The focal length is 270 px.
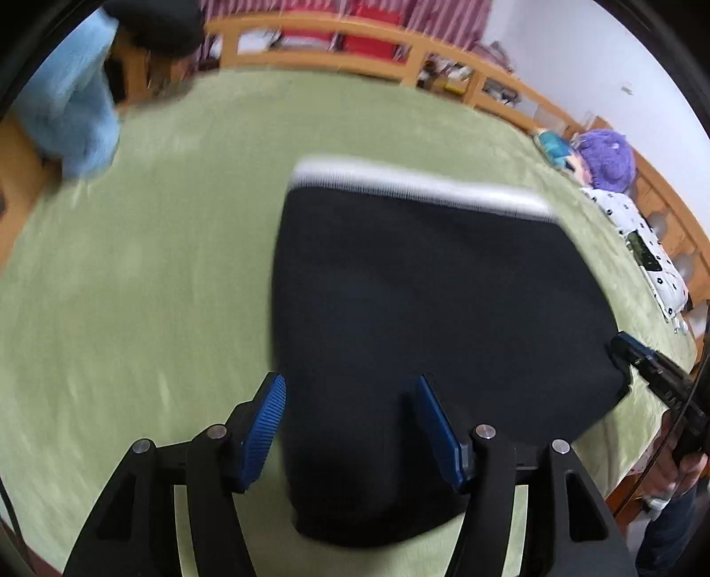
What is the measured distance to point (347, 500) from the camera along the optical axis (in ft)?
0.37

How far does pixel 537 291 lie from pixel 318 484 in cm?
23.3

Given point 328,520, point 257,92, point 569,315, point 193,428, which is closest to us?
point 328,520

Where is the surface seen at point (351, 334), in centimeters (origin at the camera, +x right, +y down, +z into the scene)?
(0.0, 1.5, 16.3)

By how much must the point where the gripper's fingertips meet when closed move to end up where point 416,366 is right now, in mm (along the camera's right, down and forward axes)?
(40, 0, 29)

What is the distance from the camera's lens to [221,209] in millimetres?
263

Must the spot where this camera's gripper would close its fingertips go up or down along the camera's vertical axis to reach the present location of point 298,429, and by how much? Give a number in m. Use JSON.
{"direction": "down", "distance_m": 0.030}

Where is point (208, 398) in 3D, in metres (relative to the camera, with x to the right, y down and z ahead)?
(-0.098, 0.062, 0.162)

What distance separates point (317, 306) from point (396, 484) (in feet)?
0.38

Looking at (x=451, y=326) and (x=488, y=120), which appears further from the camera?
(x=488, y=120)

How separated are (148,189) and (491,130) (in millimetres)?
1003

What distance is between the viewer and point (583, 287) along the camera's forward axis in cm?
22.5

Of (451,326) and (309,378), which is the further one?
(451,326)

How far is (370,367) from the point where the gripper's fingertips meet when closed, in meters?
0.03

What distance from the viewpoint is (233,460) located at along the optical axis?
64mm

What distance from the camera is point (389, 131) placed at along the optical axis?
0.47 meters

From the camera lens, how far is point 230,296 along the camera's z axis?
208mm

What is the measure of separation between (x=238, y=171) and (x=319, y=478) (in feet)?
1.16

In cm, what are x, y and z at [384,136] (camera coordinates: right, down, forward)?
(6.4, -33.2, 45.1)

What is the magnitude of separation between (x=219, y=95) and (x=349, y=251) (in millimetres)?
705

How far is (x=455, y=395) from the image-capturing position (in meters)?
0.15

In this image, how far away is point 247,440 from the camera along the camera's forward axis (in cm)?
7.2

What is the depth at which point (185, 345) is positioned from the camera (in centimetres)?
17.7

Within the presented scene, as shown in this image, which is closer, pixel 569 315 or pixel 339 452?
pixel 339 452

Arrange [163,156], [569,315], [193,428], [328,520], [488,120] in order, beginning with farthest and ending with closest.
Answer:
[488,120]
[163,156]
[569,315]
[193,428]
[328,520]

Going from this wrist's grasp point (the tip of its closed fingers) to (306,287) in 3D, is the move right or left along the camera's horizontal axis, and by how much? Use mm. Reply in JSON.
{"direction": "left", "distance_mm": 29}

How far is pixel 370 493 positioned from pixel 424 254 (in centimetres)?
17.2
